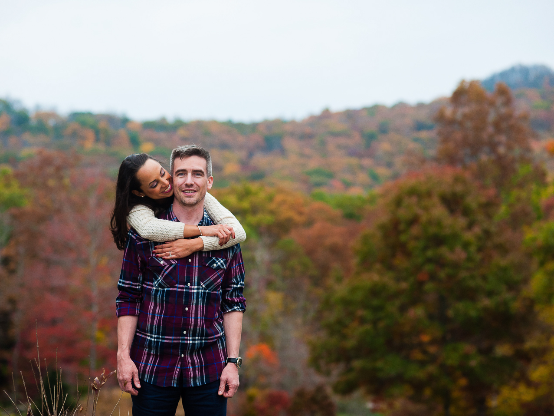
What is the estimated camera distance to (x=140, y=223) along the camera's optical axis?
2.29 m

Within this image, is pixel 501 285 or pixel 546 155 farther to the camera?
pixel 546 155

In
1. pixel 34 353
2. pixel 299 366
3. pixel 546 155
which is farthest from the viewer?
pixel 546 155

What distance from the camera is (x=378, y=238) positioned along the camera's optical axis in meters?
13.2

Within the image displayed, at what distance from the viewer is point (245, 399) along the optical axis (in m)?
15.1

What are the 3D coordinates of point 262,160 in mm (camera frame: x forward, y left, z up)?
(70943, 2122, 6845)

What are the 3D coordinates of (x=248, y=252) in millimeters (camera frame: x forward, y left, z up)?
(25847, 1502, -2312)

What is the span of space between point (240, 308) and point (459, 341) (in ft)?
36.7

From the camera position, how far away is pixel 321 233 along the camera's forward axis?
93.7 ft

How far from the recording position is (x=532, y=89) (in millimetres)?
67796

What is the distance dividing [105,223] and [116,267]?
1668 millimetres

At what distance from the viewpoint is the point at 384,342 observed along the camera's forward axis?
491 inches

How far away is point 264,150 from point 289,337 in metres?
58.8

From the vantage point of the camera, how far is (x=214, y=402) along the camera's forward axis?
2.24 meters

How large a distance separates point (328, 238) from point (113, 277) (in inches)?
505

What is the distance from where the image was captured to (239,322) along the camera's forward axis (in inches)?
94.8

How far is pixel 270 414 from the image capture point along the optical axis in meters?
13.9

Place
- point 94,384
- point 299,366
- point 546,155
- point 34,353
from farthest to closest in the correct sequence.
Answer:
point 546,155 → point 299,366 → point 34,353 → point 94,384

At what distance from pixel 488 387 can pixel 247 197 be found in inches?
961

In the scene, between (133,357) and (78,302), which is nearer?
(133,357)

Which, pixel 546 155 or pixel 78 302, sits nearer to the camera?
pixel 78 302

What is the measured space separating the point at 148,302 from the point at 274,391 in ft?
44.8

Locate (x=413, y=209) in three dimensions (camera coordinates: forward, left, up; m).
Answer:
(12.16, -3.37, -0.04)
